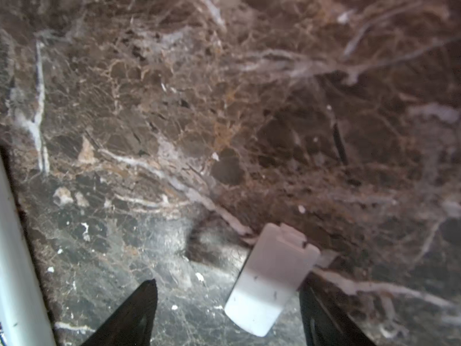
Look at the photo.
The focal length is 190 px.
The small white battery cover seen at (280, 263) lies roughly 3.0 cm from the fingertips.
